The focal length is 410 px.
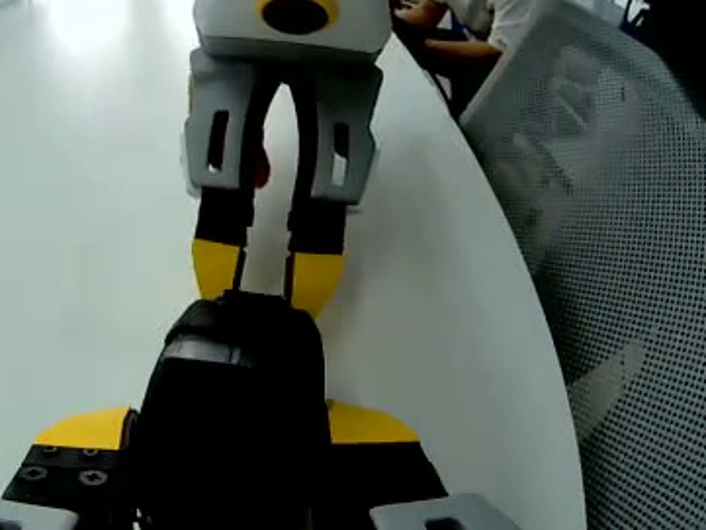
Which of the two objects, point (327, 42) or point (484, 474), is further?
point (484, 474)

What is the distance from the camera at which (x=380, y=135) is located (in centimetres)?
34.6

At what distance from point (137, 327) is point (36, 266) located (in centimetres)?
8.3

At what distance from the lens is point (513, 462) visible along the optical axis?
0.177 metres

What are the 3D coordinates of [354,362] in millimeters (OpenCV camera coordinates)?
(2, 48, 199)

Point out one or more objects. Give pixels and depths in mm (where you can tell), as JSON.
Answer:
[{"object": "tape measure", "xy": [231, 427], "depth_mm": 82}, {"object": "mesh chair", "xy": [640, 331]}]

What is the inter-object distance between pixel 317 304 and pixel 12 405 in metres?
0.154

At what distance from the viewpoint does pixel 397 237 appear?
263 millimetres

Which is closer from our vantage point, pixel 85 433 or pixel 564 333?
pixel 85 433

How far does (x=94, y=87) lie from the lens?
1.144ft

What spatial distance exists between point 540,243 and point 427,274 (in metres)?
0.114

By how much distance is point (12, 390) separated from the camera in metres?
0.141

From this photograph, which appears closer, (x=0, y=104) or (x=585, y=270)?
(x=585, y=270)

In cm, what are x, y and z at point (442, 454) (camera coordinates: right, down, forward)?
(4.6, 8.7, 17.5)

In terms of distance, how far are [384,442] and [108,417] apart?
2.82 inches

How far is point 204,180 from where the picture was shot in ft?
0.536

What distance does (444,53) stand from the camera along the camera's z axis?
1059mm

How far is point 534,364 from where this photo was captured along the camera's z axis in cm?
21.6
